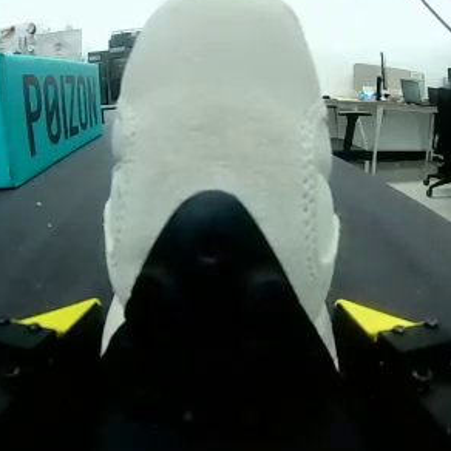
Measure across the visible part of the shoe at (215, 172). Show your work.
Real span ≈ 5.6 cm
Endpoints: (112, 170), (329, 176)
Span in pixels = √((329 - 112)² + (176 - 170)²) = 217 px
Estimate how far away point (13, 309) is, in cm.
13.4
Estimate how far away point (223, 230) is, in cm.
6.9
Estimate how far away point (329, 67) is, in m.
2.987
